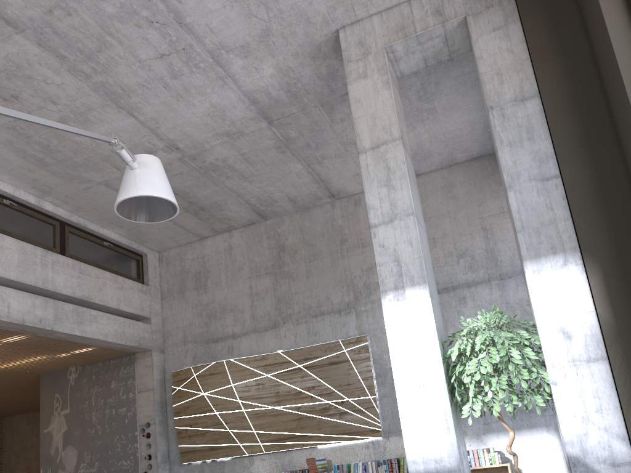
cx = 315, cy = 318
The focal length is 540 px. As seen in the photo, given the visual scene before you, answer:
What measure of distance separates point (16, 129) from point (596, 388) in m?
6.35

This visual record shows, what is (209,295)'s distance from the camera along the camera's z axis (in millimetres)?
9306

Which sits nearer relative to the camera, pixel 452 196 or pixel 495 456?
pixel 495 456

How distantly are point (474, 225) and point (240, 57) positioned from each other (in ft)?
13.4

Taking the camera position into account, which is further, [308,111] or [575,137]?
[308,111]

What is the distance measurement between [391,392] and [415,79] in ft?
13.6

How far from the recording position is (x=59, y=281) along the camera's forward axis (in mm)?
7575

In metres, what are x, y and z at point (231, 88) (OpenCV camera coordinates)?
(-0.91, -2.48, 5.85)

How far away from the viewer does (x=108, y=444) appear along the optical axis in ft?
30.0

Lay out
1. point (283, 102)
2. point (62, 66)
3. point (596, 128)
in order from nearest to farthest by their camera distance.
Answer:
1. point (596, 128)
2. point (62, 66)
3. point (283, 102)

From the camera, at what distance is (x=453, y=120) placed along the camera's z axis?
6946mm

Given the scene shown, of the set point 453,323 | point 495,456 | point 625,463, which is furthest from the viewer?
point 453,323

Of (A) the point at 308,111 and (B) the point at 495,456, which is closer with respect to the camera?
(A) the point at 308,111

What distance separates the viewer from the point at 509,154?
4.36m

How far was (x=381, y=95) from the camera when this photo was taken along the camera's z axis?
16.1 ft

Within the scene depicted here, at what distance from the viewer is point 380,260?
4609mm

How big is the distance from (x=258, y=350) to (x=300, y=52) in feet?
15.4

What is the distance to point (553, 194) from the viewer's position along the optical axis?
4172 mm

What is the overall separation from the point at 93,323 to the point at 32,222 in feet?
5.33

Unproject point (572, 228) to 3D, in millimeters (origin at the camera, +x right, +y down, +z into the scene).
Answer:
(1936, -677, 4075)

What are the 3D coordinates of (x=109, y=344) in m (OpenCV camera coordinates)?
(-3.22, 0.42, 8.44)

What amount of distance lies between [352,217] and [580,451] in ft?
18.2

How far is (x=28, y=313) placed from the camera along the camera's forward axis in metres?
6.98
